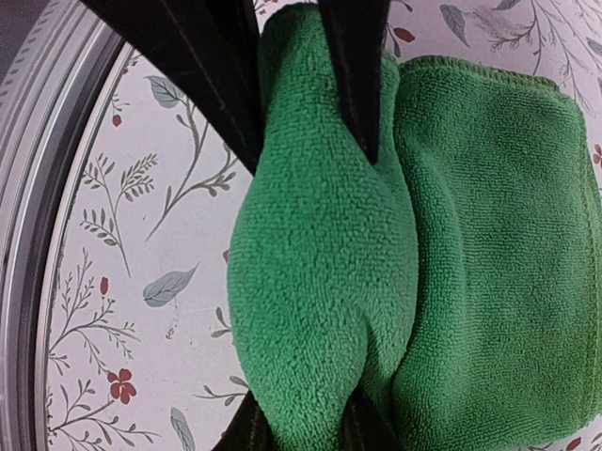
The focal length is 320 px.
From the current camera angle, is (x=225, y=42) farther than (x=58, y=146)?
No

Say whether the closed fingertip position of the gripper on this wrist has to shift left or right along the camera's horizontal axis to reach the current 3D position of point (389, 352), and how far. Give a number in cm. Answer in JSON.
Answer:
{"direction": "right", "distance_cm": 2.2}

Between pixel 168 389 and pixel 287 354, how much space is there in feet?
0.296

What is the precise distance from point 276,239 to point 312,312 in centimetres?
1.8

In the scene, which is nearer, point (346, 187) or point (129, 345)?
point (346, 187)

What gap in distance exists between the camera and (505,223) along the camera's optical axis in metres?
0.105

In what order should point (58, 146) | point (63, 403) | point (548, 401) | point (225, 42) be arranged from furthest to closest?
1. point (58, 146)
2. point (63, 403)
3. point (548, 401)
4. point (225, 42)

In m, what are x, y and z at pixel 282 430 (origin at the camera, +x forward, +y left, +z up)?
(0.062, 0.004, -0.047)

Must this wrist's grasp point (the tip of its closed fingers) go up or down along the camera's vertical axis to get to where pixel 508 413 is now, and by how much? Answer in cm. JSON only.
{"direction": "down", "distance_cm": 2.0}

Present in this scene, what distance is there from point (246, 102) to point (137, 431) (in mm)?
152

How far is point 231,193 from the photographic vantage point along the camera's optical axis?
0.429 feet

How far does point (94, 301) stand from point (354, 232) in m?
0.134

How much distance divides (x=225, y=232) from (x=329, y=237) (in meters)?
0.070

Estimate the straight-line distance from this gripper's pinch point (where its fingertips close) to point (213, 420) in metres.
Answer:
0.054

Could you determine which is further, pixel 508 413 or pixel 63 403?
pixel 63 403

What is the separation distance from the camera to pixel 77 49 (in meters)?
0.169

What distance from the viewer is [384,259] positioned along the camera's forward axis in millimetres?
72

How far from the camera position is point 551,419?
0.085m

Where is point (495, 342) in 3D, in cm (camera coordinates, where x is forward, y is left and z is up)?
(9.7, -7.1, -4.4)

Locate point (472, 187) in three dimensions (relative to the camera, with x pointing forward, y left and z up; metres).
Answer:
(0.108, -0.064, 0.013)

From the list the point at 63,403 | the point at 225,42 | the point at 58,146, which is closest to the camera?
the point at 225,42

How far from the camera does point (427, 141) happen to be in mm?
107

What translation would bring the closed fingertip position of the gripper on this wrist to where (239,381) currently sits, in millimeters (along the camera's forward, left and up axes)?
(23, 27, -12)

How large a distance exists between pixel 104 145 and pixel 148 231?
60 mm

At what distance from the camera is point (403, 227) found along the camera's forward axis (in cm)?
7.8

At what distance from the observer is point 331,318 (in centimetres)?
6.6

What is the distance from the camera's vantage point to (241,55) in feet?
0.228
